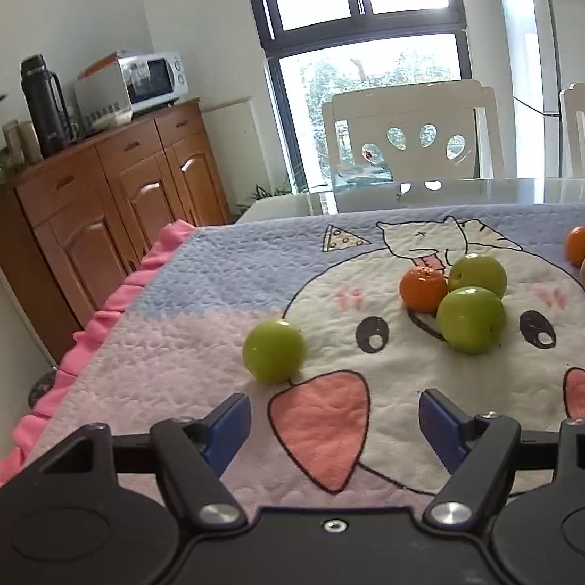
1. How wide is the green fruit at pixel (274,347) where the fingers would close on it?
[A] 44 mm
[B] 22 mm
A
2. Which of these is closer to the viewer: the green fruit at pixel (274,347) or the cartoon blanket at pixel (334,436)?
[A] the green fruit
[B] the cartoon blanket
B
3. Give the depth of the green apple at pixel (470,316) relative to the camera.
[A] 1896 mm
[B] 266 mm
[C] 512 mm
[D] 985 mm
B
